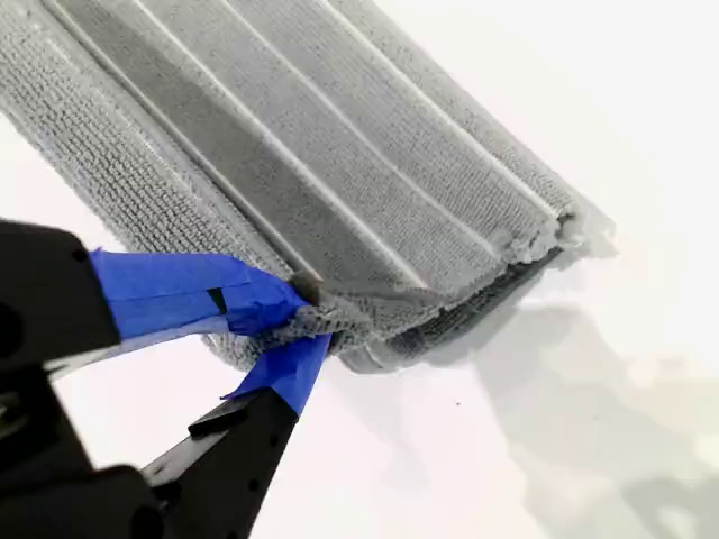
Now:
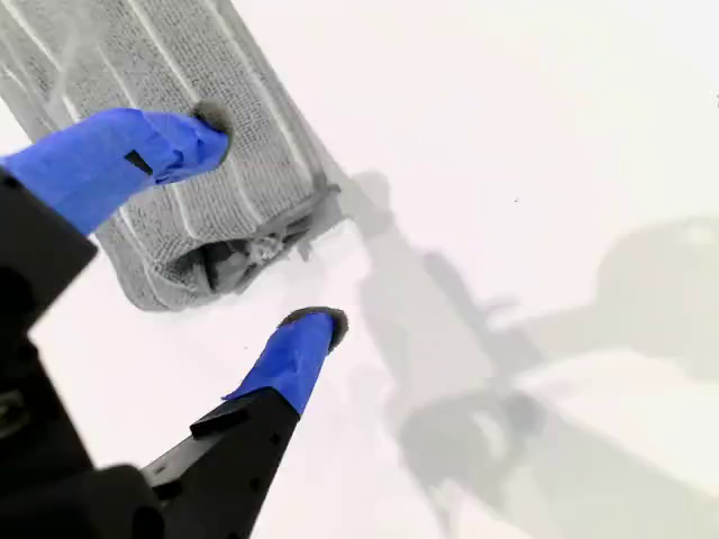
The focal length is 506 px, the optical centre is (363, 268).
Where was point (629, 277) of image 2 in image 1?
out of view
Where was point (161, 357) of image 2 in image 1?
[354, 404]
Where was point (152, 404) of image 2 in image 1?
[343, 461]
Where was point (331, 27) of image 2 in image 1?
out of view
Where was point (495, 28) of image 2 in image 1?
out of view
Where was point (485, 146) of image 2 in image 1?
out of view
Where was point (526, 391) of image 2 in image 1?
out of view
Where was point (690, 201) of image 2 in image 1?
out of view
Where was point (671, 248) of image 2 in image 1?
out of view
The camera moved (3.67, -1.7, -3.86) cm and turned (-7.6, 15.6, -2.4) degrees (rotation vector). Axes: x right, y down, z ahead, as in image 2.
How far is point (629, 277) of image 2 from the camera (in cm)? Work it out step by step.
Same point in image 1: out of view, so can't triangulate
Depth by eye ≈ 17.6 cm
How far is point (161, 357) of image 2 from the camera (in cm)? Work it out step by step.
Same point in image 1: (354, 404)
Lens distortion: small
Without the rotation = (354, 404) rotated by (7.6, -15.6, 2.4) degrees = (209, 335)
Shift in x = 209 − 161 = 48 px
Pixels from centre = 209 − 363 = -154 px
Depth = (focal length × move right − pixels from centre × move ahead) ÷ shift = (506 × 3.67 − (-154) × (-3.86)) ÷ 48 = (1857.02 − 594.44) ÷ 48 = 1262.58 ÷ 48 = 26.3 cm
